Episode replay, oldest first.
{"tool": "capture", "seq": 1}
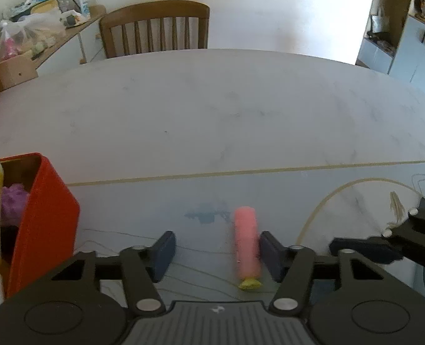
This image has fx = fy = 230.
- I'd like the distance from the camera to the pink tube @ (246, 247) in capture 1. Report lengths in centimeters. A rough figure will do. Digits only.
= 15
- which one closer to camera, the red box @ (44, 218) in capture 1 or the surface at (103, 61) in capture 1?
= red box @ (44, 218) in capture 1
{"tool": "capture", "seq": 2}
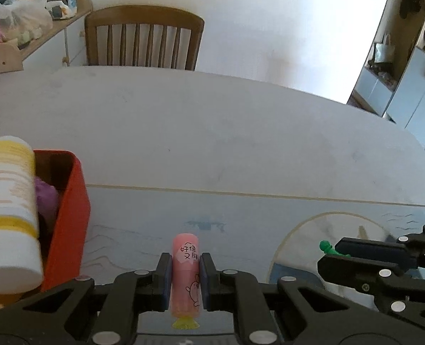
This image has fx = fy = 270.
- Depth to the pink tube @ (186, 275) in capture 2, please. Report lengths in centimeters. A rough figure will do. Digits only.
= 13
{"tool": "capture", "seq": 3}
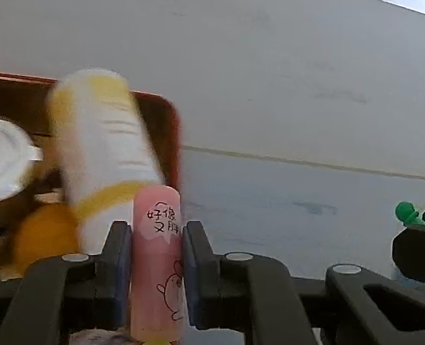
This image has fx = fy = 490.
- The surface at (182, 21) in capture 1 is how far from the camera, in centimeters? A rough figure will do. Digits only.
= 81
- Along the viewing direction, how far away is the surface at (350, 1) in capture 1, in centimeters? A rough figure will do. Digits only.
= 77
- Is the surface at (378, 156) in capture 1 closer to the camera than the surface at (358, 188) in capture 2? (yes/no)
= Yes.
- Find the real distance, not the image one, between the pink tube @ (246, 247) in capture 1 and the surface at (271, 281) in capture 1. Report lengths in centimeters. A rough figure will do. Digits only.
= 3
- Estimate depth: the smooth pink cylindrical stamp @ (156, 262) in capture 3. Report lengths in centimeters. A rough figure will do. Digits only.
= 14
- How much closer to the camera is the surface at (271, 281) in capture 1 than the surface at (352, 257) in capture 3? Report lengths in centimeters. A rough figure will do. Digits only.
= 19
